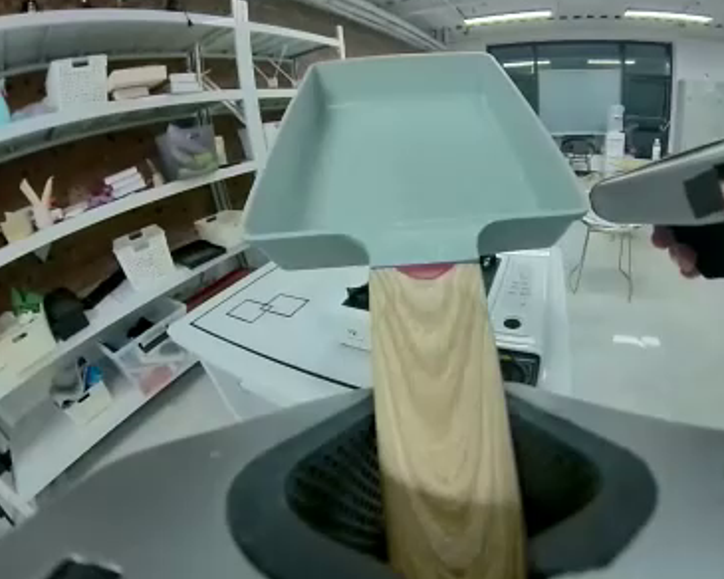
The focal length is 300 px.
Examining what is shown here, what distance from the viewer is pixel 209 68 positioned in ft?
6.19

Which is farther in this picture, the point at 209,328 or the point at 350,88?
the point at 209,328

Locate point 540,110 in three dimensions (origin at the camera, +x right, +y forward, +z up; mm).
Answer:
(3234, 4261, 3325)

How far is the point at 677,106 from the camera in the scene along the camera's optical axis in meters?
2.70

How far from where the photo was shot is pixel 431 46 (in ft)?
13.14

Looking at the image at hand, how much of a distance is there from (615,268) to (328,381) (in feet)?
8.18

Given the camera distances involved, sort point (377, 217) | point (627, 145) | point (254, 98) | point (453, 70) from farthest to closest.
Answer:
point (627, 145)
point (254, 98)
point (453, 70)
point (377, 217)

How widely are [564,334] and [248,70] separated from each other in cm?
204.4

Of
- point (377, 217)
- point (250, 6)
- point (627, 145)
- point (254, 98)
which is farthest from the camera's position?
point (627, 145)

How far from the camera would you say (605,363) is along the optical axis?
1.24m

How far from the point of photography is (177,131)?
1.34 meters

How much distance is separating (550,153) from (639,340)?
1.90 metres

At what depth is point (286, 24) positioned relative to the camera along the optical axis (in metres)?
2.27

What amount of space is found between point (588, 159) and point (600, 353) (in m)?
4.79

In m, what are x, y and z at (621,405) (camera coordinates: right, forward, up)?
(1.143, 1.036, -0.593)

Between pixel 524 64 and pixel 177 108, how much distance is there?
5.64 metres

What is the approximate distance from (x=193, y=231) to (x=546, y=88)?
5888 millimetres

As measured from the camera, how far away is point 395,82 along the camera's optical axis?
179 mm

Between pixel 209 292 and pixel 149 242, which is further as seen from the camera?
pixel 209 292

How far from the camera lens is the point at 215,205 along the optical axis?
2269 mm

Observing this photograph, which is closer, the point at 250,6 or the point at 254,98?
the point at 254,98

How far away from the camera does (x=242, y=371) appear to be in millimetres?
528

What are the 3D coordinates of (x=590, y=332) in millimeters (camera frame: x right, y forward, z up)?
(1316, 1453, -301)
